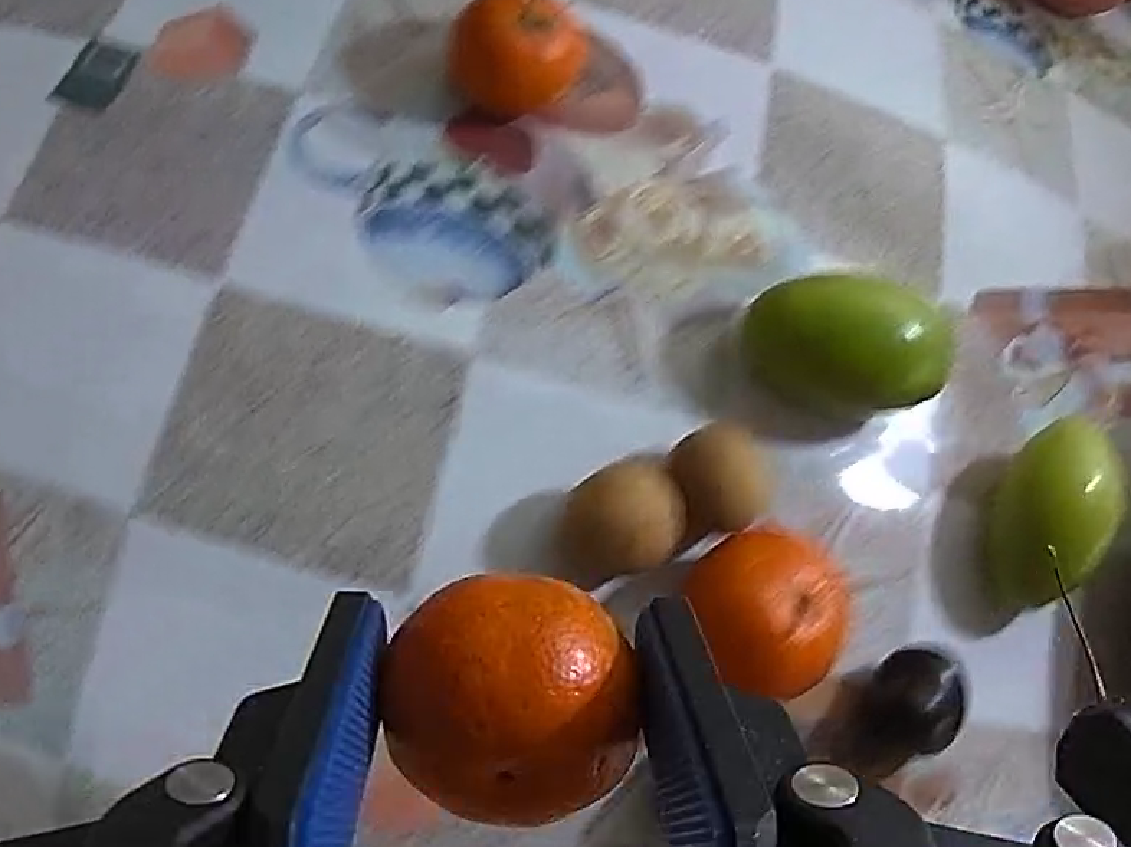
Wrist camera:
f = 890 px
Measured point to point, the orange at [512, 699] and the green fruit at [825, 341] are 14.2 cm apart.
Side to side, the width of the green fruit at [825, 341] is about 3.7 cm.
The green fruit at [825, 341] sits 20.9 cm from the camera.
The orange at [512, 699] lies at roughly 10.1 cm from the camera.
